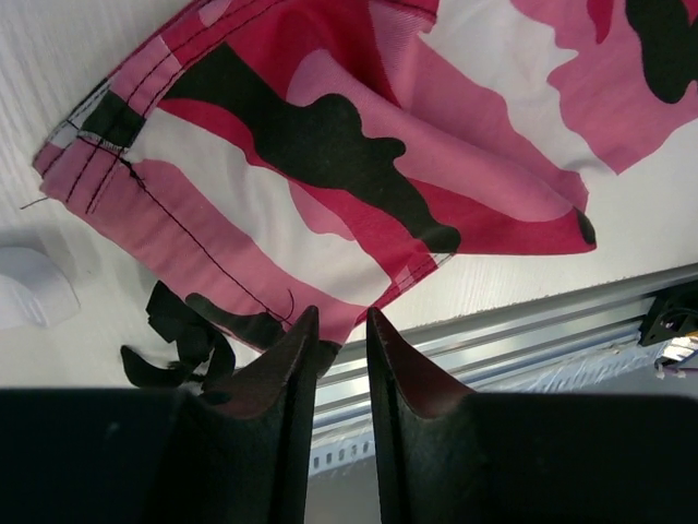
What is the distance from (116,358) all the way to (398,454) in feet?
0.727

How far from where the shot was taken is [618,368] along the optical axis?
45.5 cm

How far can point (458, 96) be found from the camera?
208mm

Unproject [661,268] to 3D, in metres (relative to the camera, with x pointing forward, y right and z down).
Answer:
(0.375, 0.276, 0.003)

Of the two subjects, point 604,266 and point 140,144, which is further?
point 604,266

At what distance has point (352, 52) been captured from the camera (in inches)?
6.44

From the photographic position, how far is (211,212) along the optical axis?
19.8 cm

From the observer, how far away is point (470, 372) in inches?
14.05

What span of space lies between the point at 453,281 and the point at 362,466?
20.2 centimetres

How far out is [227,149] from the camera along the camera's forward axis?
0.185 metres

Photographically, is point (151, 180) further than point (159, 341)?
No

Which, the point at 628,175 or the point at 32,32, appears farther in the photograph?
the point at 628,175

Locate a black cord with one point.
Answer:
(180,338)

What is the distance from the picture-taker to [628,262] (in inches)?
13.87

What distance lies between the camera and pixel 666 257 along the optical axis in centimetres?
36.8

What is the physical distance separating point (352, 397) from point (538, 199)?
0.200 metres

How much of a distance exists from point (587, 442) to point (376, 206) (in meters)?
0.187

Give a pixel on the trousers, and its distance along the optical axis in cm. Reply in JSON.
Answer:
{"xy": [327, 164], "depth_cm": 18.3}

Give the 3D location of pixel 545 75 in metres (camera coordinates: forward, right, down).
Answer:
(0.218, 0.100, -0.097)
